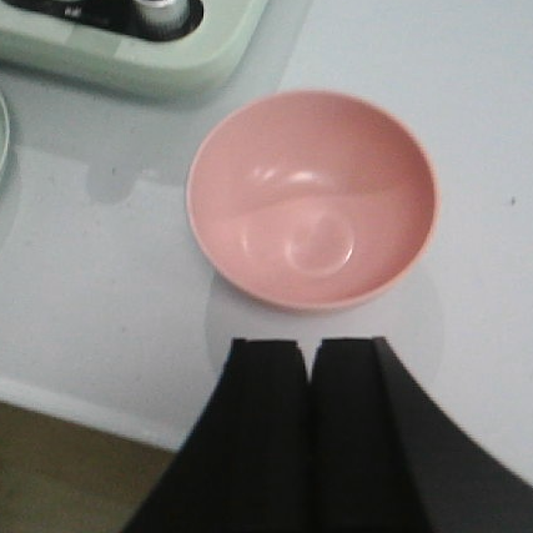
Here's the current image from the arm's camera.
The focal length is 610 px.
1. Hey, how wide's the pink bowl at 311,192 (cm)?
About 13.3 centimetres.
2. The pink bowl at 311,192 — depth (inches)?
About 15.2 inches.
